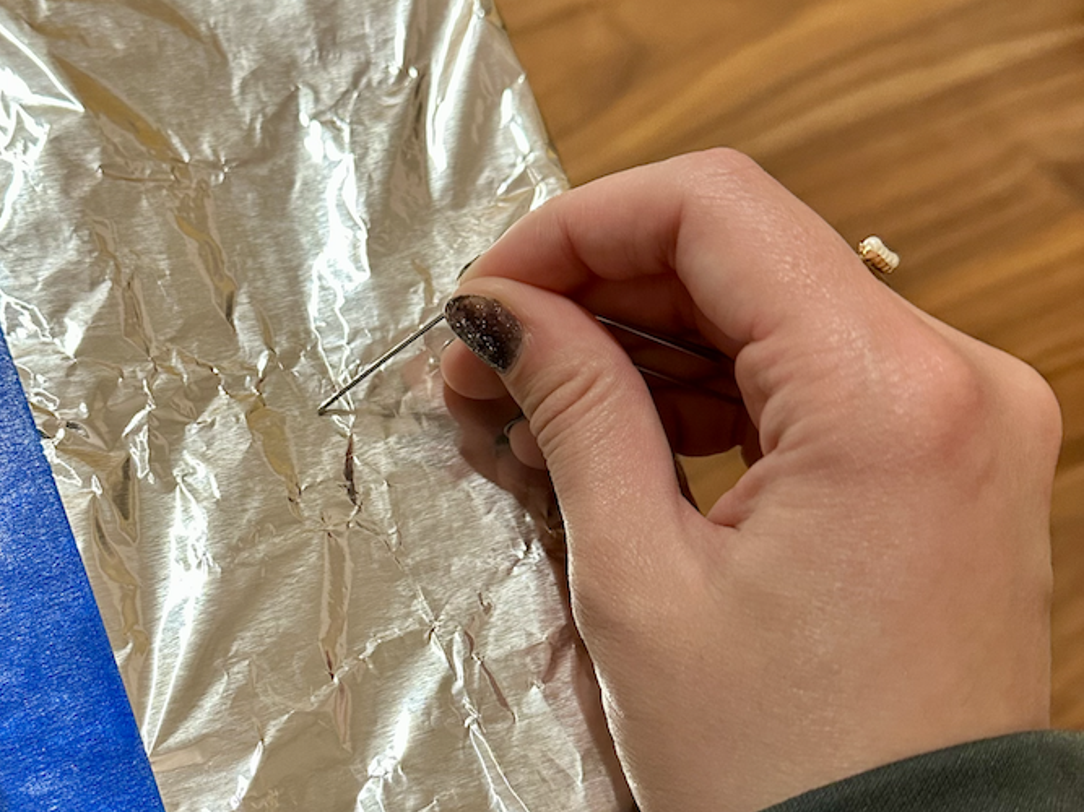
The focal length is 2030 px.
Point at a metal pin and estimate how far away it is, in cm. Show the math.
Pixel: (607, 322)
Edge pixels: (317, 410), (727, 358)
Span in pixels = sqrt((727 - 317)^2 + (410 - 358)^2) = 413 px
Physical span: about 7.0 cm
Depth = focal length * physical span / span in pixels = 2030 * 7.0 / 413 = 34.4 cm
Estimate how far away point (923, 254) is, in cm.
40.3
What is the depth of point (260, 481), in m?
0.339
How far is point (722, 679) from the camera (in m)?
0.309
